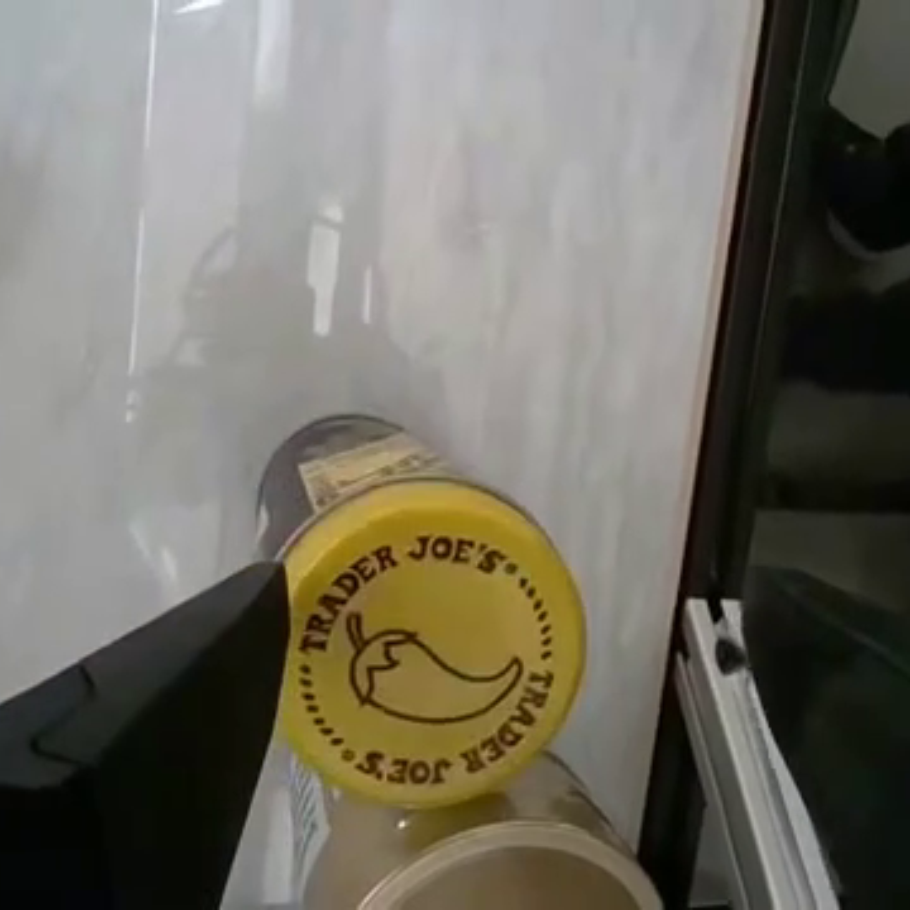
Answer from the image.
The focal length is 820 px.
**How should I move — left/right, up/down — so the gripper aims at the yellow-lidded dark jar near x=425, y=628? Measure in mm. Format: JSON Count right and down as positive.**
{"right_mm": -14, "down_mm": 6}

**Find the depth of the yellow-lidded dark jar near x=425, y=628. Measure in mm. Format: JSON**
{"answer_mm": 116}

